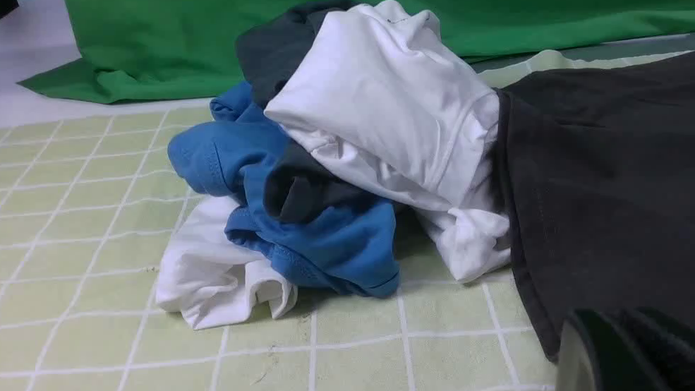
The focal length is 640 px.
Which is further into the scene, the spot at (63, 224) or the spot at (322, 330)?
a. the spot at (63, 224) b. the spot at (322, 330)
a. the spot at (63, 224)
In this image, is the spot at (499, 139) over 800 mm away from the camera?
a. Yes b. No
b. No
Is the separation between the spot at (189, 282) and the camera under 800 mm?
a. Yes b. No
a. Yes
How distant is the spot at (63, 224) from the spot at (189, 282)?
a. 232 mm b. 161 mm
b. 161 mm
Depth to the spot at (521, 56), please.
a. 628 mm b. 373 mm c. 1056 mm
a. 628 mm
